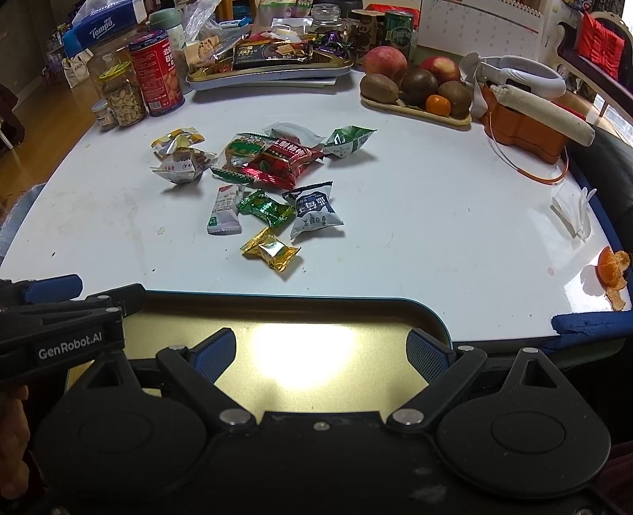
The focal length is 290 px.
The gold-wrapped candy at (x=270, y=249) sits 0.258 m from the camera.
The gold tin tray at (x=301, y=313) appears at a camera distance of 0.229 m.
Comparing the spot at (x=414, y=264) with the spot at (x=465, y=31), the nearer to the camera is the spot at (x=414, y=264).
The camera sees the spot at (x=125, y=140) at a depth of 0.404 m.
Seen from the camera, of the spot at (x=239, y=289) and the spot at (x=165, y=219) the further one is the spot at (x=165, y=219).
